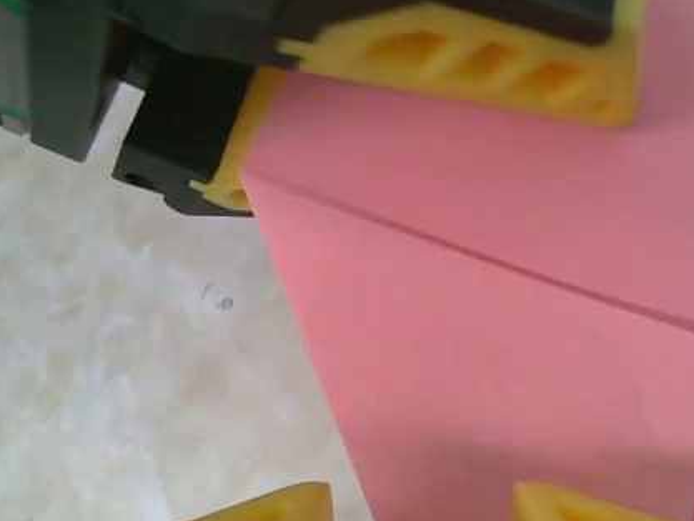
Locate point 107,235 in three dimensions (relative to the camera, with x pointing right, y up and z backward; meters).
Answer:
(-0.080, 0.008, -0.231)

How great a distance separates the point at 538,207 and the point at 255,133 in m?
0.052

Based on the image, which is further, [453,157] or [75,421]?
[75,421]

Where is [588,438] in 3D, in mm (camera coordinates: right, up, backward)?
(42, -31, -110)

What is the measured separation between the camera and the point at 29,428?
208 mm

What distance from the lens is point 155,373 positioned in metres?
0.190

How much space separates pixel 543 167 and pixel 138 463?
131 mm

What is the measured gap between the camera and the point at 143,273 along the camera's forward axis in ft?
0.696

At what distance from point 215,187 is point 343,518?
0.076m

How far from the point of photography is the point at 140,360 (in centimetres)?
19.6

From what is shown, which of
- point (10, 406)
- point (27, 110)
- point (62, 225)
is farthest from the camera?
point (62, 225)

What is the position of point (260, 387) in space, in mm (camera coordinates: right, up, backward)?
(-22, -32, -169)

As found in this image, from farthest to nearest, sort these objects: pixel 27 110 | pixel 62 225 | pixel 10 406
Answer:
pixel 62 225 → pixel 10 406 → pixel 27 110

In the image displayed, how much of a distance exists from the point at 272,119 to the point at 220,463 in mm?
90

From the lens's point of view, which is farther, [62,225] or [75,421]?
[62,225]

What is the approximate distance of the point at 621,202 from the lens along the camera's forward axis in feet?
0.374

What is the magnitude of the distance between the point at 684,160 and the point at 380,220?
0.187 ft

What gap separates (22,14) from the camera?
8.0 centimetres

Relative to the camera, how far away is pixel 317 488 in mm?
87

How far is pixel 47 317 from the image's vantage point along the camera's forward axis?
8.98 inches

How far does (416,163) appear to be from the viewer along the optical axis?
11.8 centimetres

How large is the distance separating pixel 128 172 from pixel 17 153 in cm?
19.7

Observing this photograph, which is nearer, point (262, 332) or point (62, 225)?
point (262, 332)
